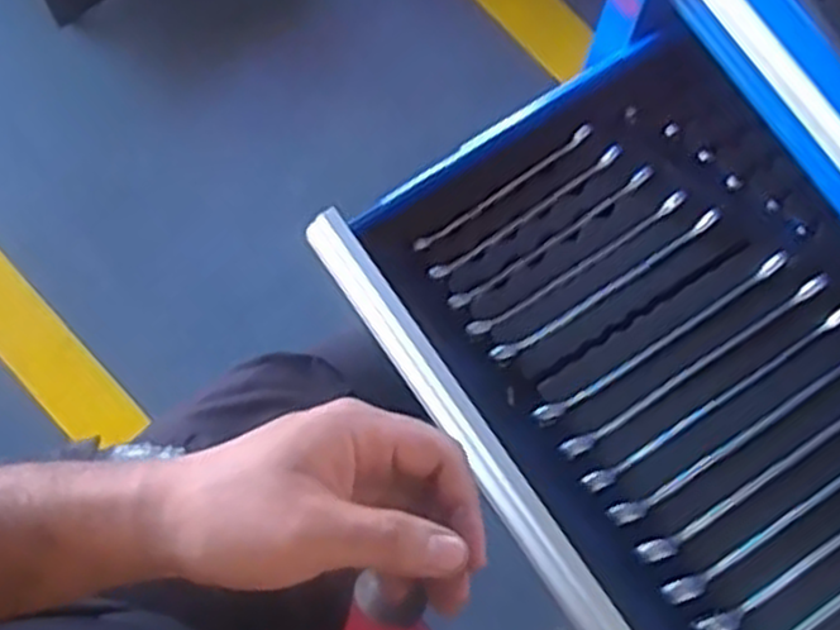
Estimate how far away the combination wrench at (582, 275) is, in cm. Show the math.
Edge pixels: (472, 334), (685, 194)
True size across the view ≈ 16.8 cm
Size in pixels = √((685 − 472)² + (334 − 194)²) = 255 px
Focal length ≈ 960 px
Distance from the camera = focal length × true size ÷ size in pixels = 960 × 16.8 ÷ 255 = 63.2 cm
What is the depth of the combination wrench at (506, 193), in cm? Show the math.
Edge pixels: (427, 275), (617, 145)
True size across the view ≈ 15.4 cm
Size in pixels = √((617 − 427)² + (275 − 145)²) = 230 px
Distance from the camera = focal length × true size ÷ size in pixels = 960 × 15.4 ÷ 230 = 64.3 cm
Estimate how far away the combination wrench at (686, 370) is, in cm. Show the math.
Edge pixels: (561, 454), (822, 275)
True size across the view ≈ 20.7 cm
Size in pixels = √((822 − 561)² + (454 − 275)²) = 316 px
Distance from the camera = focal length × true size ÷ size in pixels = 960 × 20.7 ÷ 316 = 62.9 cm
